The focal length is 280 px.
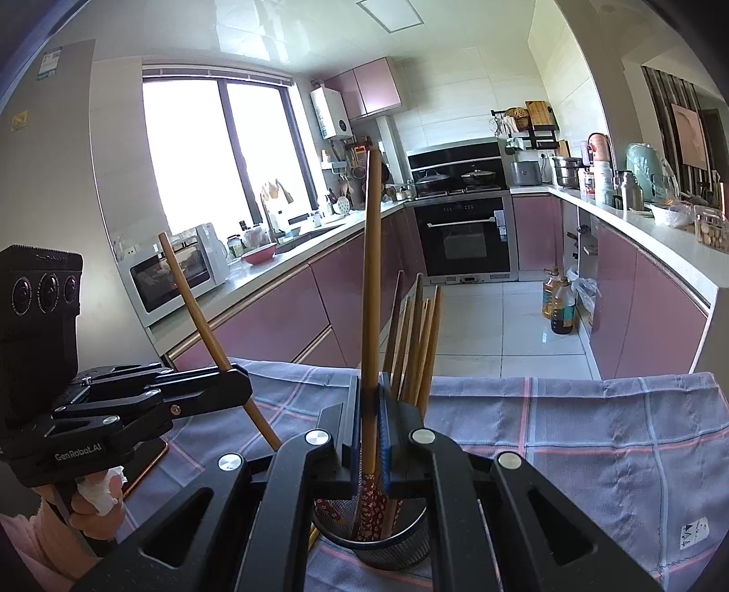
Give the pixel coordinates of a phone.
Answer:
(146, 465)

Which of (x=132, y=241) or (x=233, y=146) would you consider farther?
(x=233, y=146)

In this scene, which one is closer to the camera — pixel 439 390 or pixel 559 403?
pixel 559 403

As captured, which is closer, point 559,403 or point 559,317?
point 559,403

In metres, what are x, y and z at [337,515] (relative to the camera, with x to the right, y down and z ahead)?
(-0.020, 0.142, 0.161)

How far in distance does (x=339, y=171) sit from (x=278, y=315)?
70.99 inches

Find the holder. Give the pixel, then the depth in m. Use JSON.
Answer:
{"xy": [392, 551], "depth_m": 0.136}

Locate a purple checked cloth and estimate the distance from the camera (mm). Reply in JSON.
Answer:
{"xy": [570, 437], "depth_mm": 211}

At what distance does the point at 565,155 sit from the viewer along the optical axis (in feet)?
5.399

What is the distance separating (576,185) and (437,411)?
6.209 feet

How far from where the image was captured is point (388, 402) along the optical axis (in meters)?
0.097

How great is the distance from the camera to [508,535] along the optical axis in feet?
0.147

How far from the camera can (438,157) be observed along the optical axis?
7.275 ft

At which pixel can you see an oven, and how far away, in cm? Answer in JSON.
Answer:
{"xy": [465, 237], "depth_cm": 213.2}

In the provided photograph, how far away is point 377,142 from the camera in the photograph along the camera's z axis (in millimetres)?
2456

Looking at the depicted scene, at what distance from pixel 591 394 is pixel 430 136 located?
8.992 feet

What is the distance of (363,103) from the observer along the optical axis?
208.1 centimetres

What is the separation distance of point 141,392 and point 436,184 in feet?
8.139

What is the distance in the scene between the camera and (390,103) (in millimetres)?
2003

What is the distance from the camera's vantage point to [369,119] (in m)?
2.291

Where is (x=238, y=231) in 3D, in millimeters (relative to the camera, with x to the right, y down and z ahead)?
(-806, -529, 1580)
